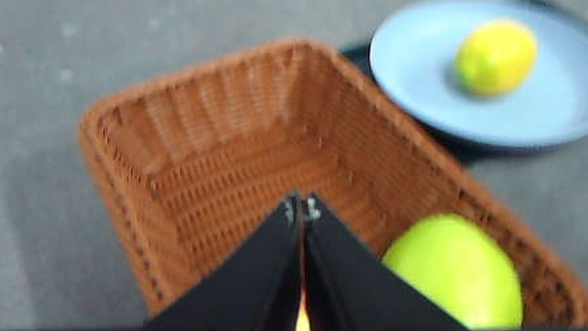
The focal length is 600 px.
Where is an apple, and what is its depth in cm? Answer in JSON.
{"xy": [445, 256], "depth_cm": 29.6}
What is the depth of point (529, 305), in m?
0.318
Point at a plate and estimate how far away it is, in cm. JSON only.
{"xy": [570, 94], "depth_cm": 50.2}
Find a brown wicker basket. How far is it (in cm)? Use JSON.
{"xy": [195, 150], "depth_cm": 44.7}
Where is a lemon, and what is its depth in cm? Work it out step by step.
Pixel: (495, 58)
Opposite edges: (465, 88), (526, 27)
Size in the image = √((526 − 465)² + (88 − 27)²) = 86 px
Real size ≈ 7.2 cm
Depth = focal length × real size ÷ size in the image = 600 × 7.2 ÷ 86 = 50.2 cm
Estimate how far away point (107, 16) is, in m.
0.608
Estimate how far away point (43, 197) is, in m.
0.426
